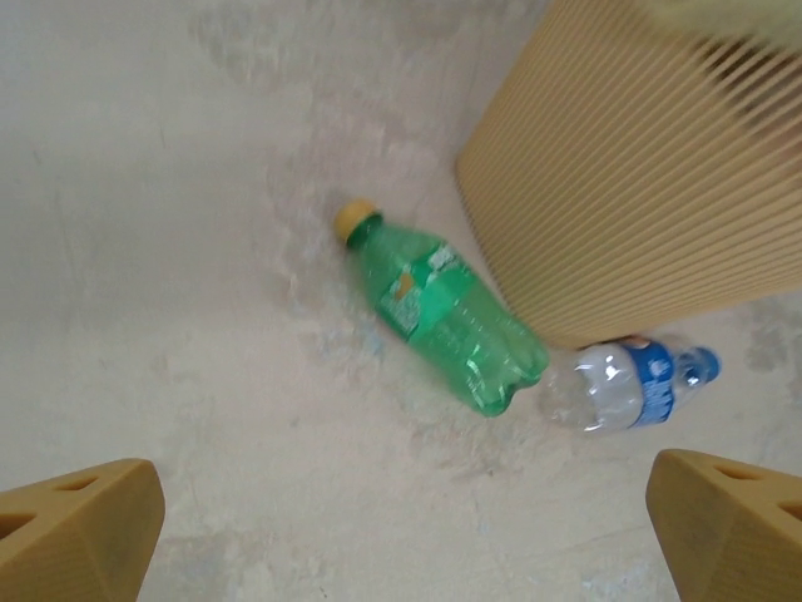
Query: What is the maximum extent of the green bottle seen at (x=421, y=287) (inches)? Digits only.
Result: 6.2
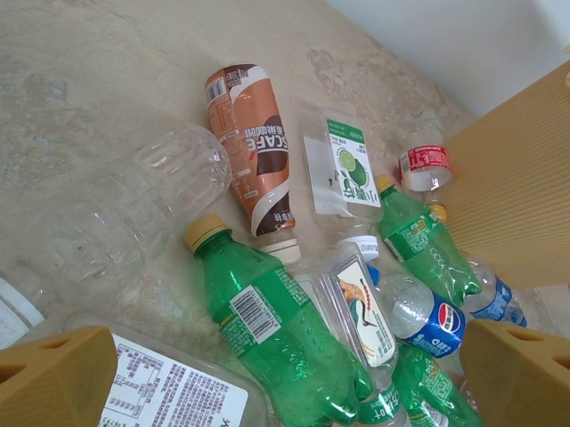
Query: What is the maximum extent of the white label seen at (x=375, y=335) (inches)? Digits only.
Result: 2.9
